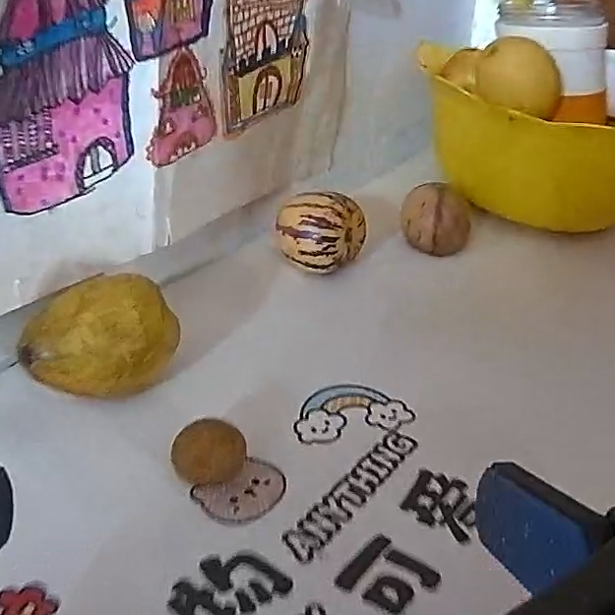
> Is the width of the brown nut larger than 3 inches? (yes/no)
no
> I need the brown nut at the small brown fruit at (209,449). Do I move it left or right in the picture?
left
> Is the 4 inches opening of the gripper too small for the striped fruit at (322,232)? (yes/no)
no
